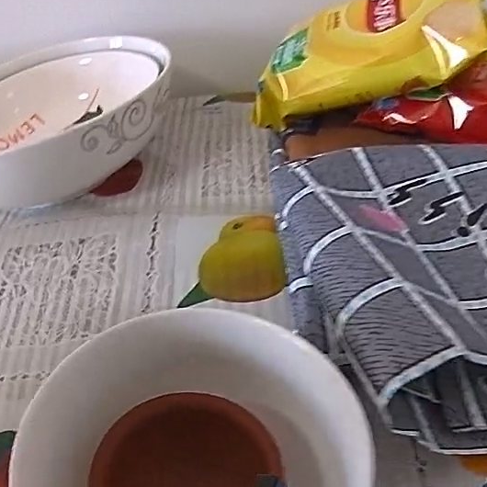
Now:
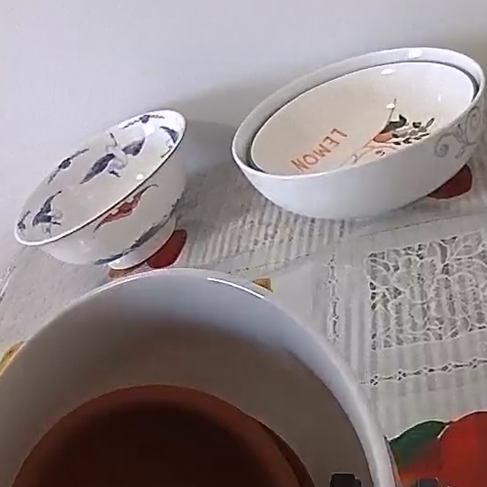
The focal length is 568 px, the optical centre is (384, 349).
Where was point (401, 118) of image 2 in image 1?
[97, 109]
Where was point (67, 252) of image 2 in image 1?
out of view
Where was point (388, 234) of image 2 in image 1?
[36, 229]
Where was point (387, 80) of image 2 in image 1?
[85, 69]
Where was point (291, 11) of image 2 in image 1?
out of view
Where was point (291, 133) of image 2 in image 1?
out of view
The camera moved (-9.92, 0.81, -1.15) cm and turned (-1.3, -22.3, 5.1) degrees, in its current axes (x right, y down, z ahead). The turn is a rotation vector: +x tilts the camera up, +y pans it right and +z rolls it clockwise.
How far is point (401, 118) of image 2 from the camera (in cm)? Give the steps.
Same point in image 1: (97, 109)
Lens distortion: too large to triangulate
Depth ≈ 45.8 cm
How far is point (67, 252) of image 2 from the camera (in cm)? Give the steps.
Same point in image 1: out of view, so can't triangulate
Depth ≈ 40.2 cm
